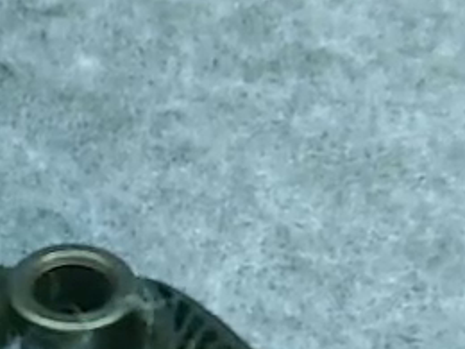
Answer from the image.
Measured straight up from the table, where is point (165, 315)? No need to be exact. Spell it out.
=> Forty-six millimetres
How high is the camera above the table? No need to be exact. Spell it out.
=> One hundred sixty-two millimetres
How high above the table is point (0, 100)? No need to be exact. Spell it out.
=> Zero millimetres
